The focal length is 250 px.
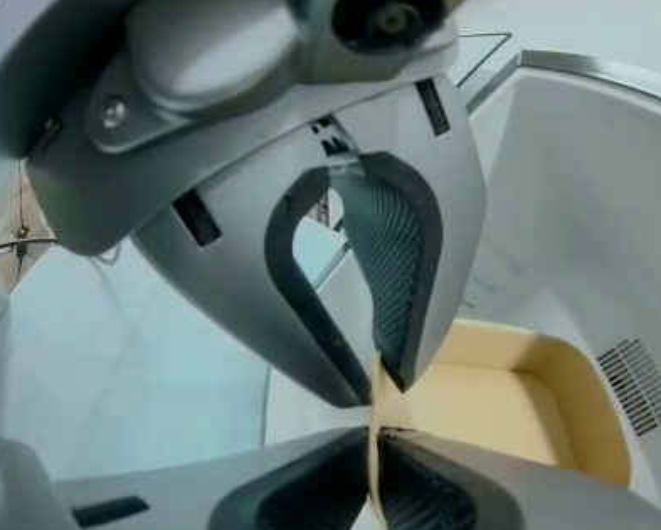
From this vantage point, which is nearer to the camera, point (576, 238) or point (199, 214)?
point (199, 214)

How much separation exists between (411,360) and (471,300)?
233 millimetres

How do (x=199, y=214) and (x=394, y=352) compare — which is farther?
(x=394, y=352)

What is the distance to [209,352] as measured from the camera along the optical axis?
0.356 metres

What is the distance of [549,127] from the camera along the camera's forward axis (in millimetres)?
135

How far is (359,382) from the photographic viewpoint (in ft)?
0.343

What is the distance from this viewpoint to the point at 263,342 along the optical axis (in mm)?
91

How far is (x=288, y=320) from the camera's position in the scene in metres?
0.090

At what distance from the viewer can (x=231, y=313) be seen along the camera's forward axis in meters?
0.083

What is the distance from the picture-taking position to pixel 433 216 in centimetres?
9.1

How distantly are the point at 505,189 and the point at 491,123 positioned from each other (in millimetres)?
61

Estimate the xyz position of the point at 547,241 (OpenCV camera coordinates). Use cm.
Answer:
(23.2, -3.4, 21.7)

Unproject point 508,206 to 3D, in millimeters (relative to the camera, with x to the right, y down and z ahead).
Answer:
(163, -60, 201)

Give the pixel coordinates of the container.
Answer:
(532, 399)

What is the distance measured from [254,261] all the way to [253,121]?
0.040 meters

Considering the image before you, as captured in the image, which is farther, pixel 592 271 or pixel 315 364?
pixel 592 271

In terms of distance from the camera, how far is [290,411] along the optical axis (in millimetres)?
296
